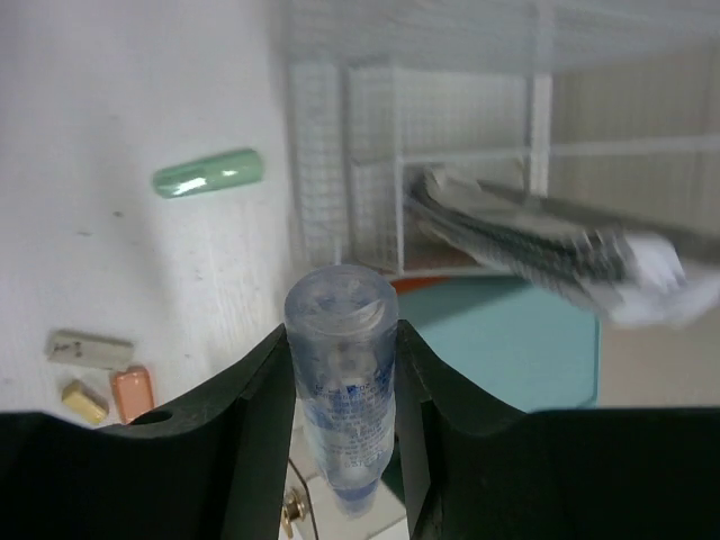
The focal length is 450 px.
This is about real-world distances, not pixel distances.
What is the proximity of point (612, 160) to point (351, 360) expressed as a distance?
1.618ft

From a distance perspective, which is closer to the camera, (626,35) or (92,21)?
(92,21)

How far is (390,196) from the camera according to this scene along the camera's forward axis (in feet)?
1.49

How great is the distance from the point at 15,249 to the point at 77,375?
104 mm

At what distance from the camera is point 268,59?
14.53 inches

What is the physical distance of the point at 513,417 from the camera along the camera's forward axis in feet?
0.23

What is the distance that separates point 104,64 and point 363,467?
326 millimetres

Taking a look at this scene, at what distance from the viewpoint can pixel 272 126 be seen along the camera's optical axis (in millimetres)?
382

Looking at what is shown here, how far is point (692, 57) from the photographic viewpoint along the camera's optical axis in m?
0.41

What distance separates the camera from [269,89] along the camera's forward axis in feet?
1.23

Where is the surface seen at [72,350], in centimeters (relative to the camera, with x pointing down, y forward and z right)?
(5.8, 32.8, -21.6)

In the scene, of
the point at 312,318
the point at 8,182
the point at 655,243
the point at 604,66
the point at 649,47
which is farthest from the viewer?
the point at 604,66

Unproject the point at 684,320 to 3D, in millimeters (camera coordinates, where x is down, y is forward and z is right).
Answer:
(30, 284, 208)

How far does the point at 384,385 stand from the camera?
136 mm

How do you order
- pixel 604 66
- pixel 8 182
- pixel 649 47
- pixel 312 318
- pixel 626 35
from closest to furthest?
pixel 312 318 → pixel 8 182 → pixel 626 35 → pixel 649 47 → pixel 604 66

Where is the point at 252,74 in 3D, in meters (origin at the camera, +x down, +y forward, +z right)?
(-0.164, 0.365, -0.091)

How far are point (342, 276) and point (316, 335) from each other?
23 millimetres

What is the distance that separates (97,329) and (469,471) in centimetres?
36.6

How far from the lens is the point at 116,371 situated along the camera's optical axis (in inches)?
13.93

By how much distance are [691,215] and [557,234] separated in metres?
0.24

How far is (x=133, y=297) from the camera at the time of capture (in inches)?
13.86

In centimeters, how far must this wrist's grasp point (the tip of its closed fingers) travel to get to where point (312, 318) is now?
2.9

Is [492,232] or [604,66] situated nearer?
[492,232]

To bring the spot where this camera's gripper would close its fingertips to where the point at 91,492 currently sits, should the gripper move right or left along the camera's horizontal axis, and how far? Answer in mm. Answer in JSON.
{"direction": "left", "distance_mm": 20}

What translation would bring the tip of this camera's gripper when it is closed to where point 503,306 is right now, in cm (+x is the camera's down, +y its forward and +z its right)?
(0.7, 20.4, 11.8)

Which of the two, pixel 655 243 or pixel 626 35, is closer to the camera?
pixel 655 243

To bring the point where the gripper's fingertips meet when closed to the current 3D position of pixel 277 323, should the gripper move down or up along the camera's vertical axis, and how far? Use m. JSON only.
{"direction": "down", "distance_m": 0.028}
